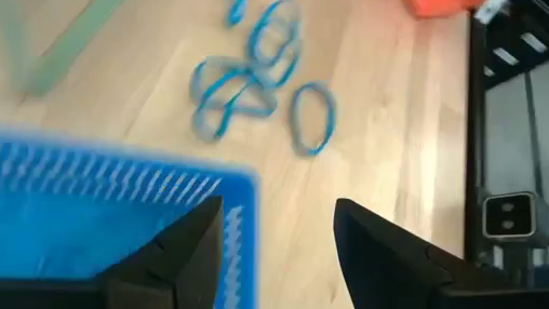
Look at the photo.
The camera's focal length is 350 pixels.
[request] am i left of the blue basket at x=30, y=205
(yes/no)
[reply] No.
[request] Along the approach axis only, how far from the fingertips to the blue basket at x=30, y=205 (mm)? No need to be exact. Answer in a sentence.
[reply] Ignoring sideways offset, the blue basket at x=30, y=205 is ahead of the fingertips along the approach axis by 82 millimeters.
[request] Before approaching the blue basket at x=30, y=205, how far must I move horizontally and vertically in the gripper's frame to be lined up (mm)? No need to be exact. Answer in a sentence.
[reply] Move the gripper 134 millimeters to the left and 43 millimeters down.
